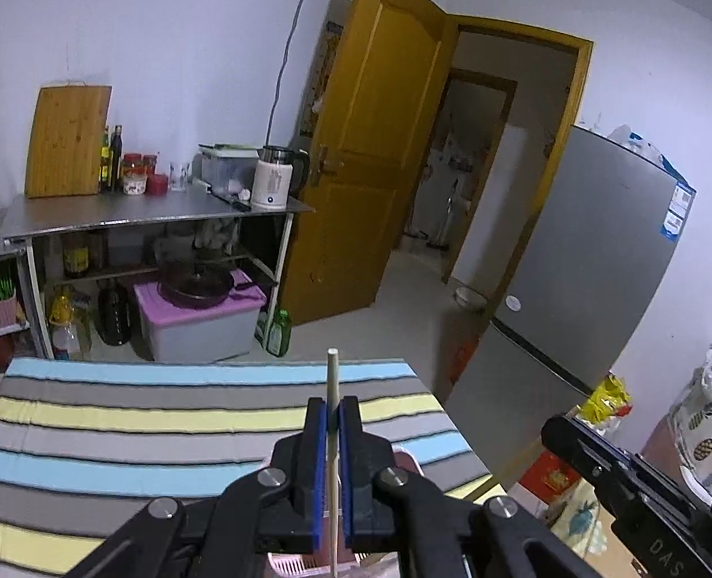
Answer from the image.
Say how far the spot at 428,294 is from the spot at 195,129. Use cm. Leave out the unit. 215
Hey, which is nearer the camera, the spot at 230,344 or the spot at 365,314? spot at 230,344
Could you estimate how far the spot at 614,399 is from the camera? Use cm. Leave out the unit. 109
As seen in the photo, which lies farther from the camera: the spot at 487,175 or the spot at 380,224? spot at 487,175
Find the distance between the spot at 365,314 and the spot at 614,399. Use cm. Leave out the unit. 158
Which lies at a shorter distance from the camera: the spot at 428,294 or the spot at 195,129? spot at 195,129
